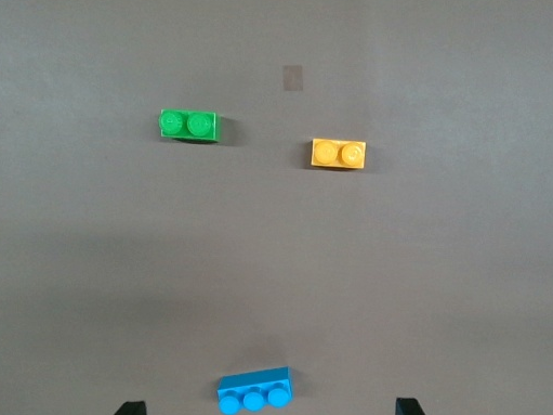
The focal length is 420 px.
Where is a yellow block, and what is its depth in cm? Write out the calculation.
Location: (329, 152)
Edge pixels: (311, 152), (363, 155)
Apparent size = √((363 - 311)² + (155 - 152)²) = 52 px
Physical size ≈ 6.0 cm
Distance from the camera = focal length · physical size / apparent size = 420 · 6.0 / 52 = 48.5 cm
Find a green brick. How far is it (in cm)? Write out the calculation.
Location: (186, 125)
Edge pixels: (159, 123), (220, 127)
Apparent size = √((220 - 159)² + (127 - 123)²) = 61 px
Physical size ≈ 6.9 cm
Distance from the camera = focal length · physical size / apparent size = 420 · 6.9 / 61 = 47.5 cm
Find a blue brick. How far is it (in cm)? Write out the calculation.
Location: (247, 390)
Edge pixels: (218, 397), (291, 385)
Apparent size = √((291 - 218)² + (397 - 385)²) = 74 px
Physical size ≈ 9.6 cm
Distance from the camera = focal length · physical size / apparent size = 420 · 9.6 / 74 = 54.5 cm
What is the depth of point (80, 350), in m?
0.570
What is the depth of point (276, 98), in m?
0.517
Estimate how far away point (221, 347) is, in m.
0.574
